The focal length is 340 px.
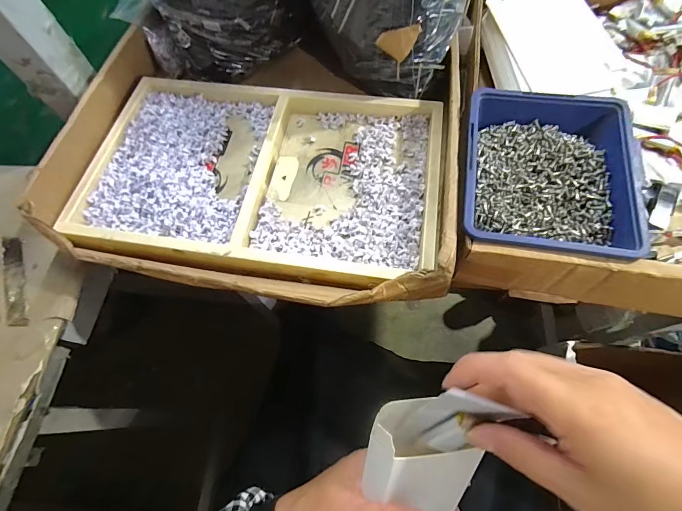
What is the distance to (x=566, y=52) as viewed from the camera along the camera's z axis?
1.041 ft

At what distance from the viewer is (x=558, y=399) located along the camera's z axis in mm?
158

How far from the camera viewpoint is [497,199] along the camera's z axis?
0.270 m

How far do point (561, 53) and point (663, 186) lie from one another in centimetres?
15.1

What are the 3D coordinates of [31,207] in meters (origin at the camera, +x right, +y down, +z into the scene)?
(-0.249, -0.038, 0.273)

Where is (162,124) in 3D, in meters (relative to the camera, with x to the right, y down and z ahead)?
(-0.182, -0.133, 0.346)

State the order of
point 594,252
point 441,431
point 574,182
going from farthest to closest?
point 574,182
point 594,252
point 441,431

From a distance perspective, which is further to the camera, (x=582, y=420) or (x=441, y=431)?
(x=441, y=431)

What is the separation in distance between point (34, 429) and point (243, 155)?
0.960 feet

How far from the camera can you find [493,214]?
262 mm

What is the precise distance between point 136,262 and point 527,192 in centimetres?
32.4

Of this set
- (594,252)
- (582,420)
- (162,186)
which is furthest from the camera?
(162,186)

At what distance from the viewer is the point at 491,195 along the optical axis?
0.884 ft

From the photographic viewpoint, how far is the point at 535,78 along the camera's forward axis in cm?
31.0

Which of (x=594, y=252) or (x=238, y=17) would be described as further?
(x=238, y=17)

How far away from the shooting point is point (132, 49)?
362 millimetres

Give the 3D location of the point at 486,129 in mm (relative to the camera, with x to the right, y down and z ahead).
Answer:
(126, -110, 295)

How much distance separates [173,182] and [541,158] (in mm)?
325

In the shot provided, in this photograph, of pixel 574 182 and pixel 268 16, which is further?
pixel 268 16

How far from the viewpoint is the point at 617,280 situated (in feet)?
0.782

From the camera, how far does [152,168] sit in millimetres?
315

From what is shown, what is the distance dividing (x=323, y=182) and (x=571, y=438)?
26.1cm

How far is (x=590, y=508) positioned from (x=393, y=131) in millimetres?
314
